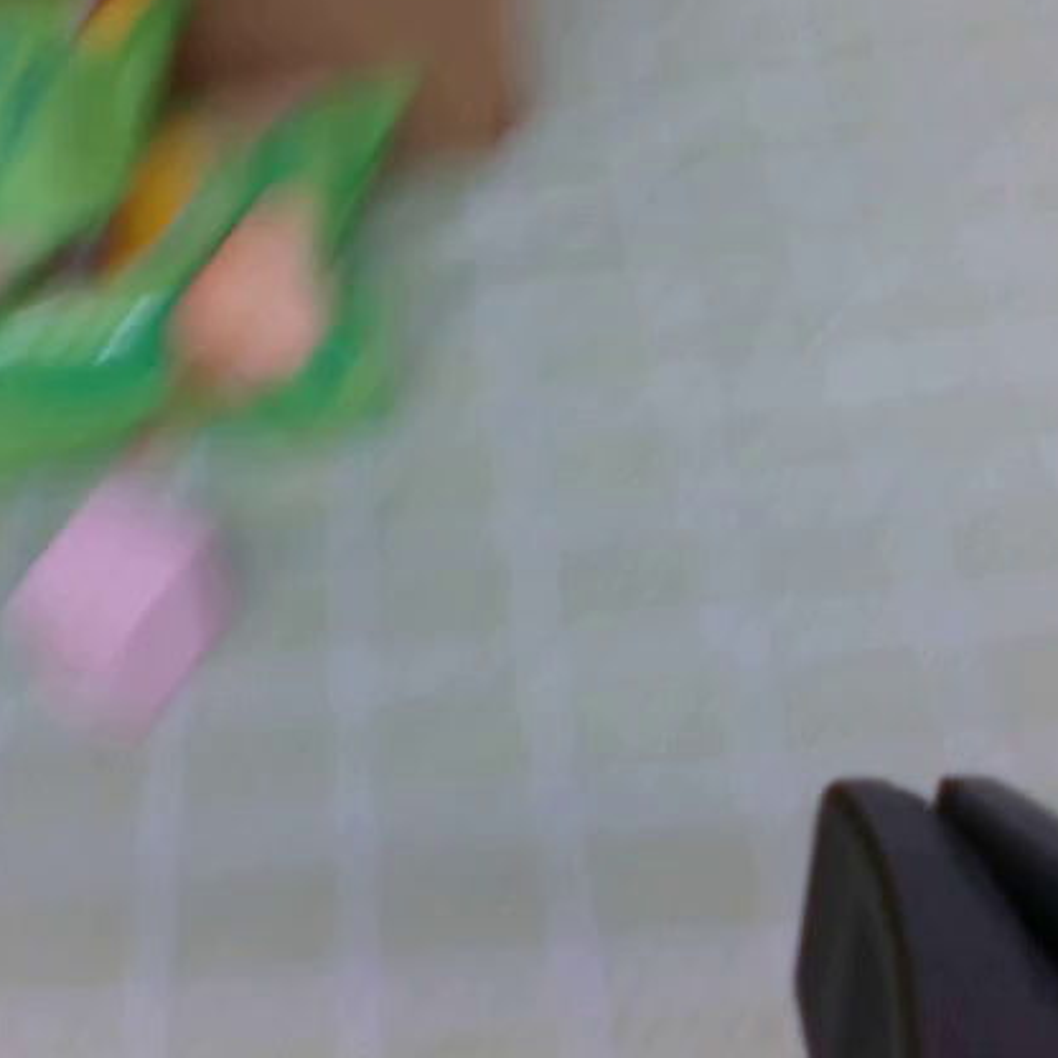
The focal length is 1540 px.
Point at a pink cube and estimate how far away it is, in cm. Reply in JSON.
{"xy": [118, 611], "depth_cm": 37.3}
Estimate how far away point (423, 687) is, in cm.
38.8
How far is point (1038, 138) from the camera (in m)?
0.482
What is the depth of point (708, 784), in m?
0.361
